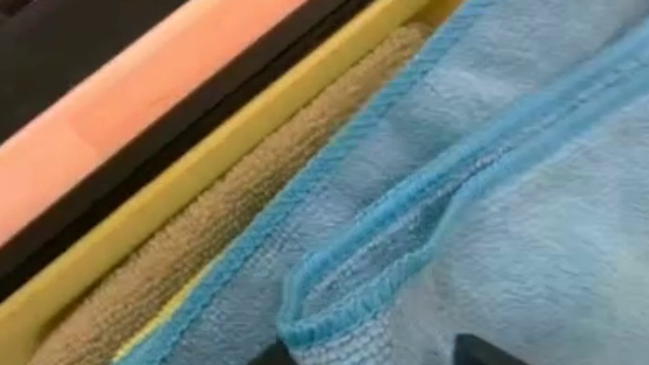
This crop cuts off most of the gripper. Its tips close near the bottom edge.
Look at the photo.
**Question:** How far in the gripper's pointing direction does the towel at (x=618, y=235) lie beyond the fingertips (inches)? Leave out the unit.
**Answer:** 0.9

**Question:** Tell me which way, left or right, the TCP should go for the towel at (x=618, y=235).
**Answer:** right

